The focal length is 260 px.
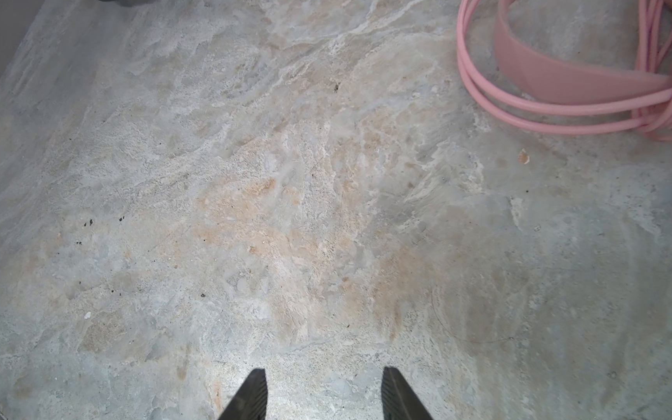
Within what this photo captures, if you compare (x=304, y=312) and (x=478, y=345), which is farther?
(x=304, y=312)

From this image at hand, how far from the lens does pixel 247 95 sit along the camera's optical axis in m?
0.302

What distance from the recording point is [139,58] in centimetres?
36.3

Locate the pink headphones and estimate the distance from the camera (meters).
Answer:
(568, 76), 0.193 meters

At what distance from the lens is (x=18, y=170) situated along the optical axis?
356mm

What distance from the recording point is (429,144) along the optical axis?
24.0 centimetres

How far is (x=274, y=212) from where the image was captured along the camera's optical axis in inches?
9.91

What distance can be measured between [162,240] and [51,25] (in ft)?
1.513

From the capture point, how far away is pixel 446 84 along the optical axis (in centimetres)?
25.4

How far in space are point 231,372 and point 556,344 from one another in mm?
248

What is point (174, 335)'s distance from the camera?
0.235m

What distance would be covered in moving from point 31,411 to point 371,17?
53.1 cm

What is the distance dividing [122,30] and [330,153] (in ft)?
1.262

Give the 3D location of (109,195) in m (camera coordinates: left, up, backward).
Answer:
(0.274, 0.016, -0.304)

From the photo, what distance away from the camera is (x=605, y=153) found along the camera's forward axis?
0.210 meters

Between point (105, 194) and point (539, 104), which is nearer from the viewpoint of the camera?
point (539, 104)

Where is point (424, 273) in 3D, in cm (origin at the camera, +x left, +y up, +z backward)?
(-7.0, -4.8, -20.8)

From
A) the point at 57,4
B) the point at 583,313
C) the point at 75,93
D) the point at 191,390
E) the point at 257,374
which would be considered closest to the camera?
the point at 257,374
